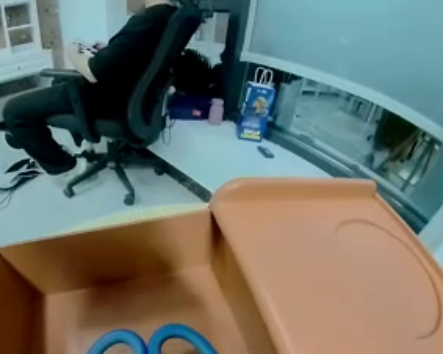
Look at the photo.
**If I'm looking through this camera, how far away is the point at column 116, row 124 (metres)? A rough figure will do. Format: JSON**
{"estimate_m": 1.1}

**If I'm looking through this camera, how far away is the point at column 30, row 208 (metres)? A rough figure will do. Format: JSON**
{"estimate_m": 1.0}

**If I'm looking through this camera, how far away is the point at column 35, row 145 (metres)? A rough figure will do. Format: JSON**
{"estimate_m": 1.0}

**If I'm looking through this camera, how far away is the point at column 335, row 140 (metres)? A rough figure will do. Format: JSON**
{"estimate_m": 1.4}

